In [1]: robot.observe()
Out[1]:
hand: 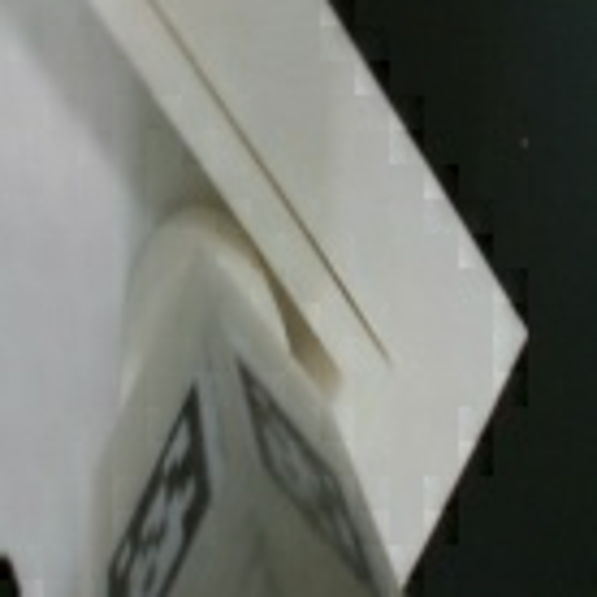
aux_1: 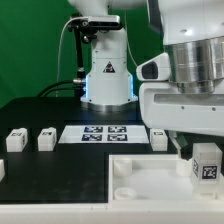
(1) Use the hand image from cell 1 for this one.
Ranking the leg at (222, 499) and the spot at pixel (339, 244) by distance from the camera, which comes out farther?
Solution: spot at pixel (339, 244)
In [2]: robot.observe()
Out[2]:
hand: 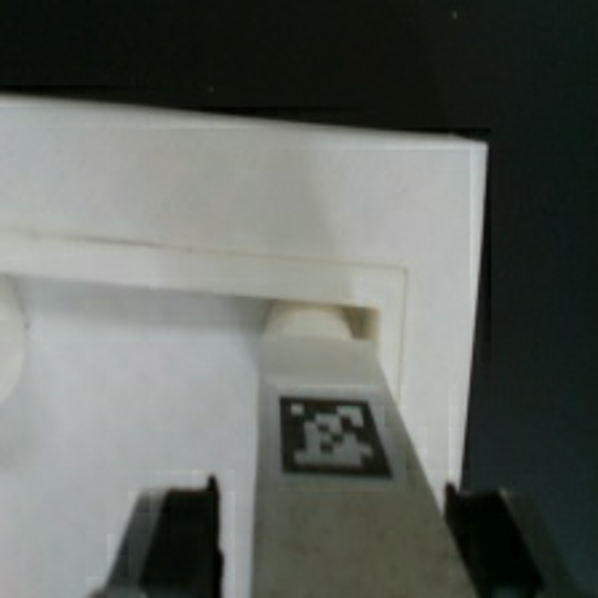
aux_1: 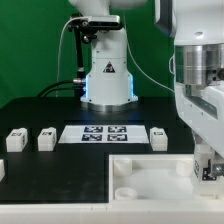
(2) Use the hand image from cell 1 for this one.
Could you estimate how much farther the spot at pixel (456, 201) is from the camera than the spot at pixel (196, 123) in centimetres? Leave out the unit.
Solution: 4.3
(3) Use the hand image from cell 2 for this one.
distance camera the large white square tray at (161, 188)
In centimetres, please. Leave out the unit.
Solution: 11.3
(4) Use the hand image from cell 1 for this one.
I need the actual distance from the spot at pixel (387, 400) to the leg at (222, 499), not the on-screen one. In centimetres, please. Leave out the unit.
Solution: 6.7
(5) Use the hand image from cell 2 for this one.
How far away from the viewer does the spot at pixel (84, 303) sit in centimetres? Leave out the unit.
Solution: 14.2
